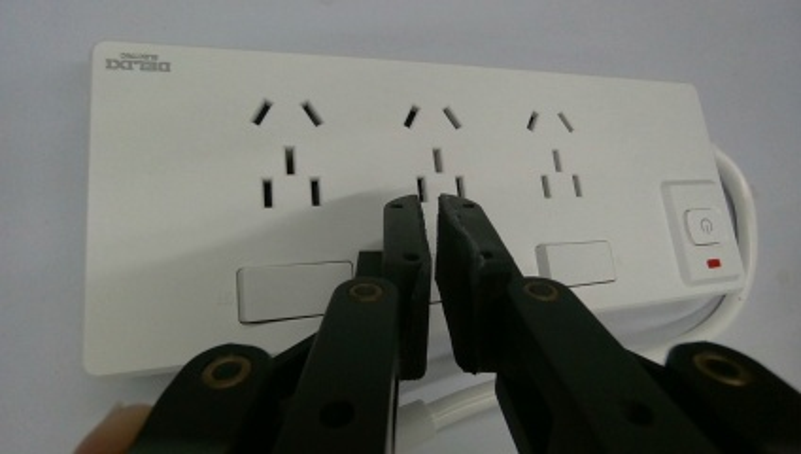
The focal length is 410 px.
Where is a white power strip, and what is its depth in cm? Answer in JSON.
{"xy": [259, 146], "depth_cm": 10.9}
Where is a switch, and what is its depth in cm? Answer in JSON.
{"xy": [575, 263], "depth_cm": 13.0}
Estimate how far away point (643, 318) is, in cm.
16.4
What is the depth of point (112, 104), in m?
0.10
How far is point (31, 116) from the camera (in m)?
0.12
